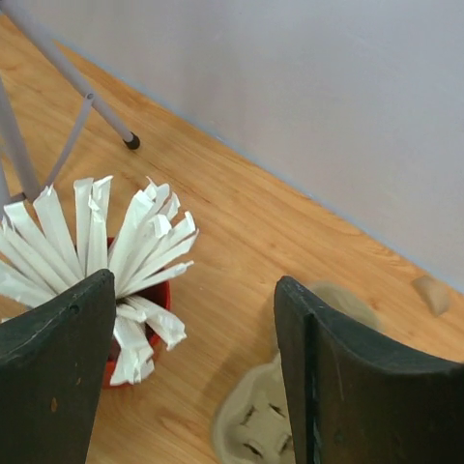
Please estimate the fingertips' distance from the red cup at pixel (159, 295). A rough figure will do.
approx 20 cm

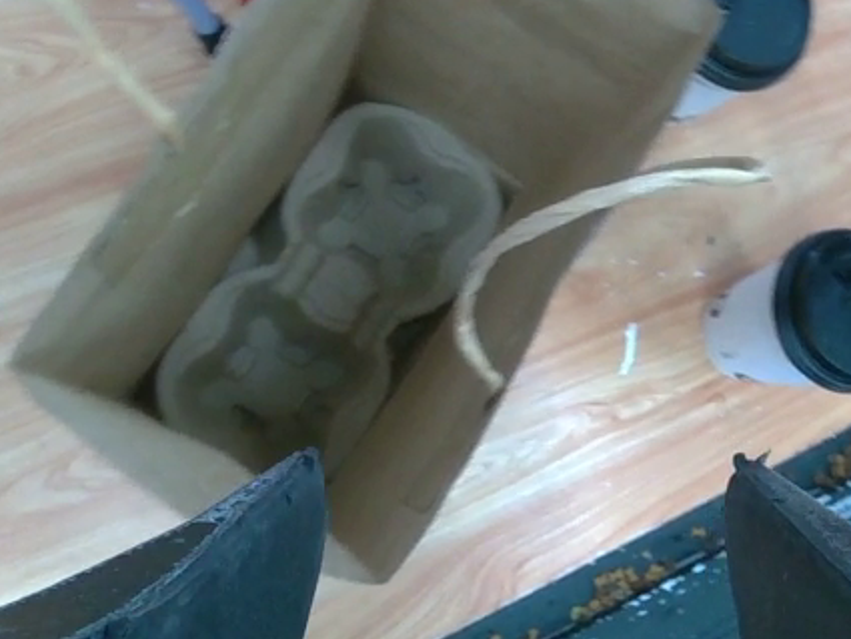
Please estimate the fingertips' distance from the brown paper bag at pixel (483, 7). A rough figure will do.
approx 25 cm

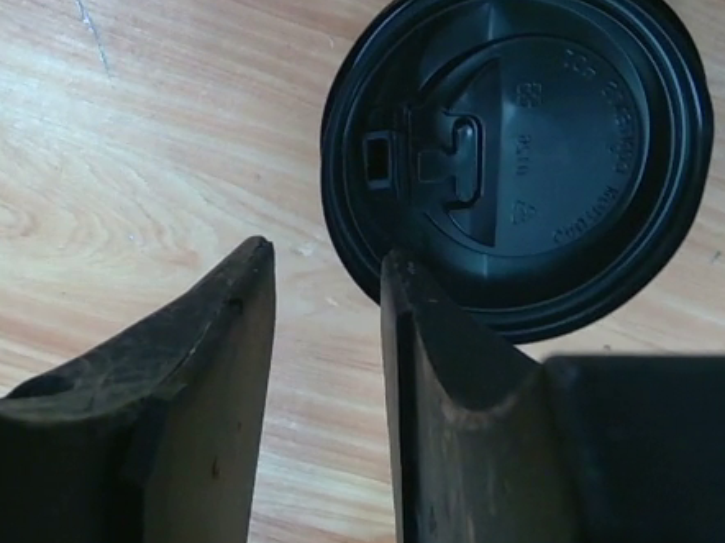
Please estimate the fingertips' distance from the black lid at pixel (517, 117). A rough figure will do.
approx 6 cm

